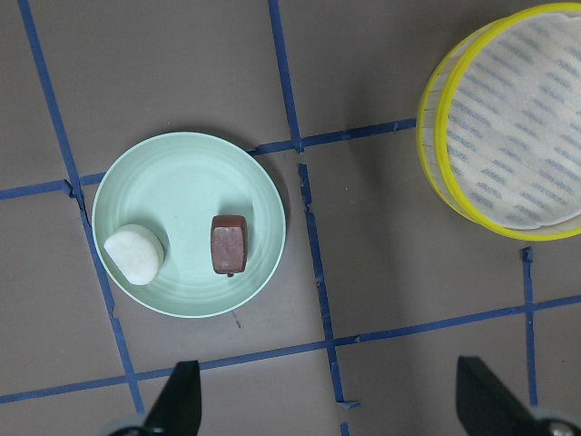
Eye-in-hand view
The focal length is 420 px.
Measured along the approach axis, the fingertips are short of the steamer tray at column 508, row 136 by 11 inches.
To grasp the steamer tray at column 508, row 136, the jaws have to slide right.
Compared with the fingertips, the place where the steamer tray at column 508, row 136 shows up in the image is higher.
